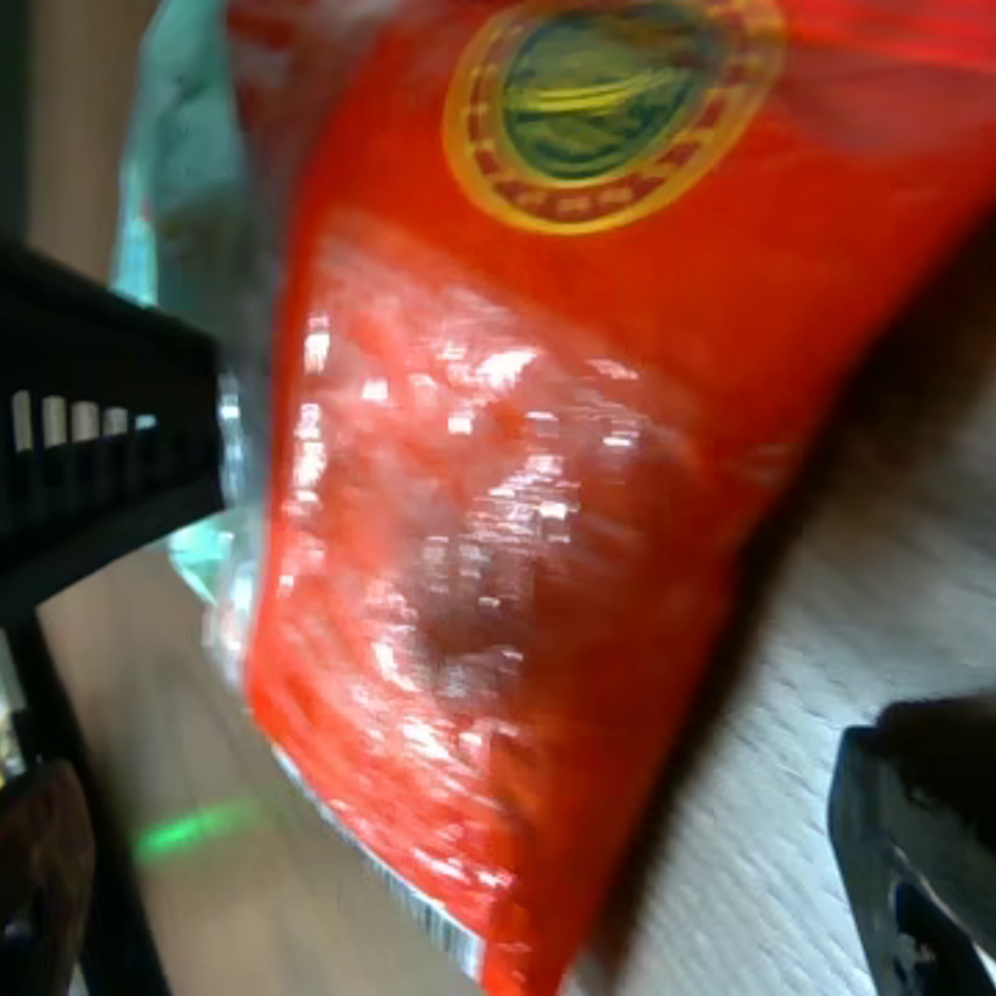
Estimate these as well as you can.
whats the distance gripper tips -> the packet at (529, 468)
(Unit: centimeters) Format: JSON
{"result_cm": 4}
